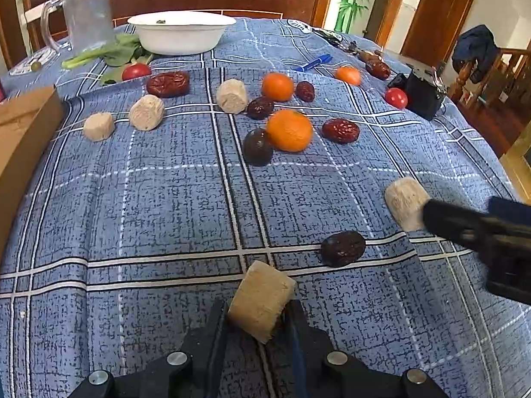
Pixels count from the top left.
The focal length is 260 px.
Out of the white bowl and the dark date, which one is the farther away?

white bowl

